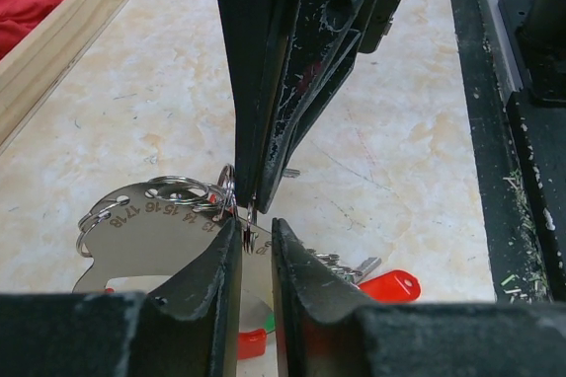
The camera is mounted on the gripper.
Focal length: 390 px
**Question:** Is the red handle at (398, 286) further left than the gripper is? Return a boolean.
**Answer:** false

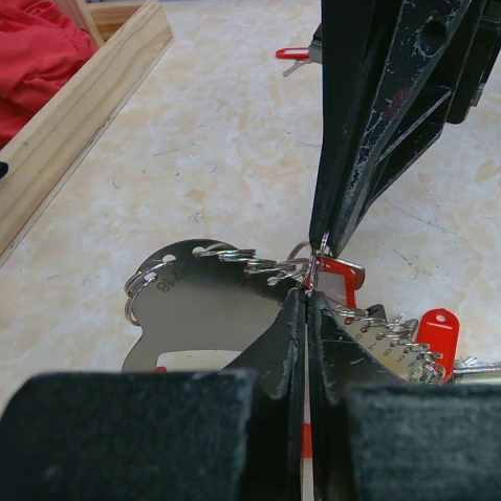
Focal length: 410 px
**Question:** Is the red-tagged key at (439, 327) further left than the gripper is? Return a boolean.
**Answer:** false

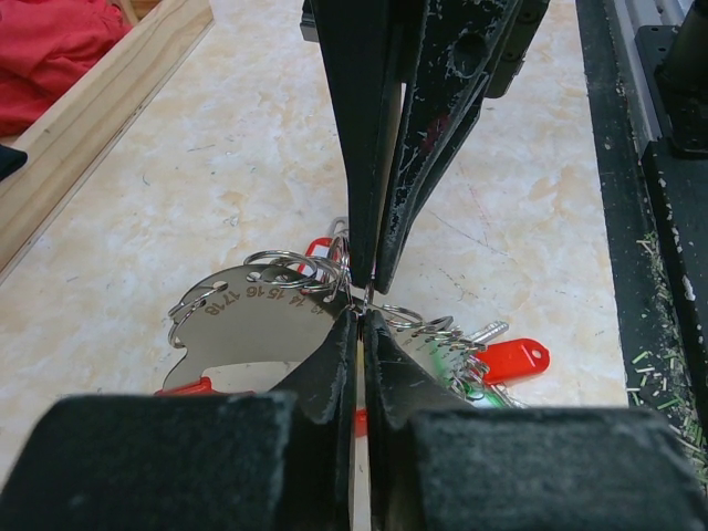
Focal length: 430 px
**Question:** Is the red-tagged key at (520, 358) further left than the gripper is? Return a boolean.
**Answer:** false

